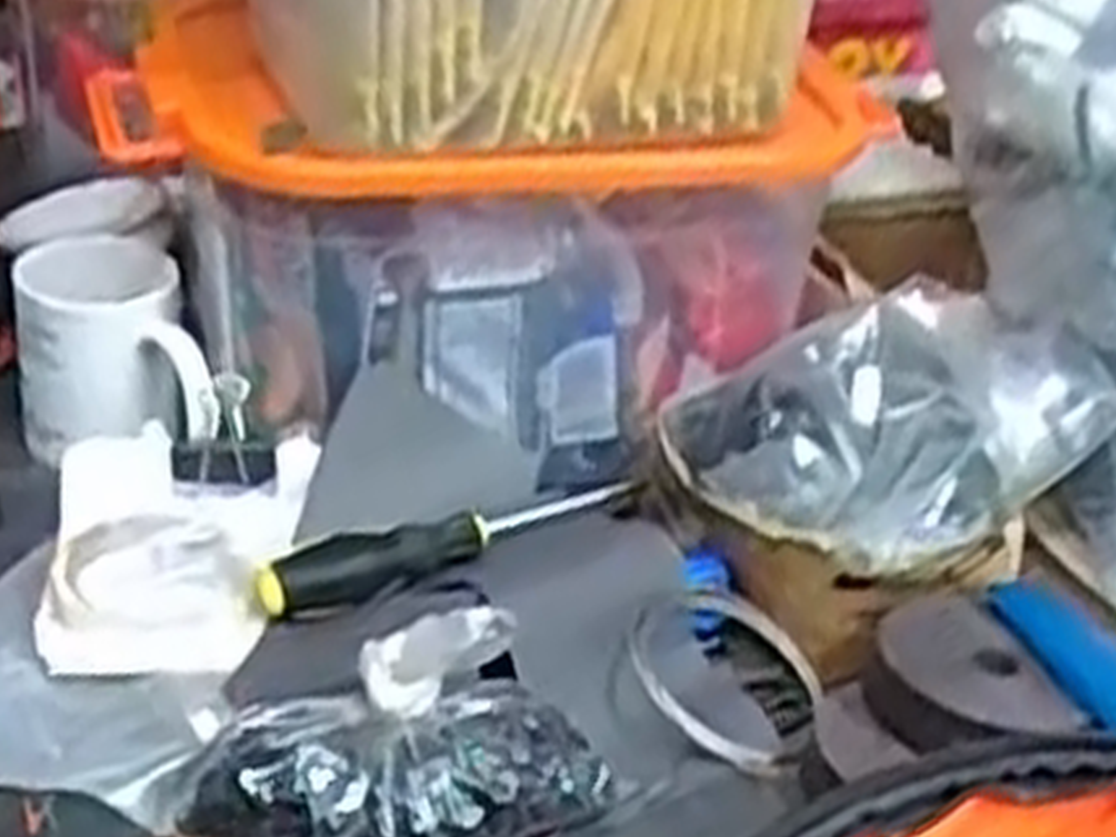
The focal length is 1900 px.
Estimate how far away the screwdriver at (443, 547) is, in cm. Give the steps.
Edge pixels: (262, 612), (638, 480)
True size parallel to the image plane ≈ 18.5 cm
Size in pixels = √((638 − 262)² + (612 − 480)²) = 398 px
Distance = focal length × true size ÷ size in pixels = 1900 × 18.5 ÷ 398 = 88.3 cm
